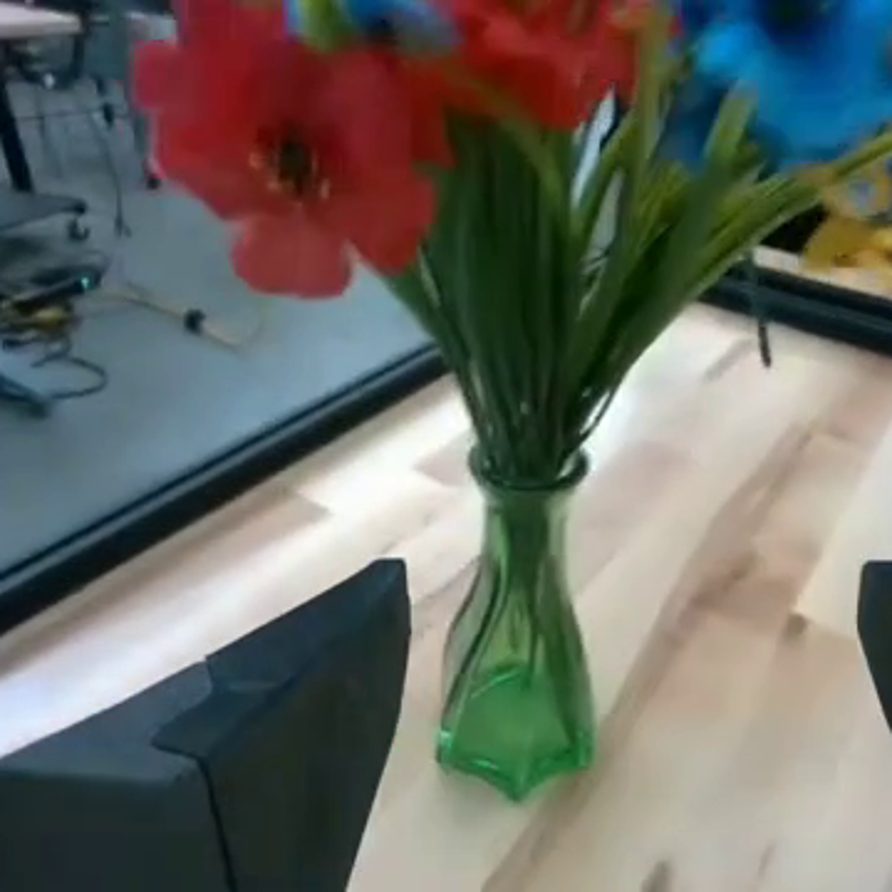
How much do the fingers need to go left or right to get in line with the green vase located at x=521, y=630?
Left: 2.6 cm.
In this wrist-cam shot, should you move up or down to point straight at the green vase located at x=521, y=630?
Down.
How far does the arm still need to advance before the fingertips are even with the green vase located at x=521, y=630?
13.5 cm.
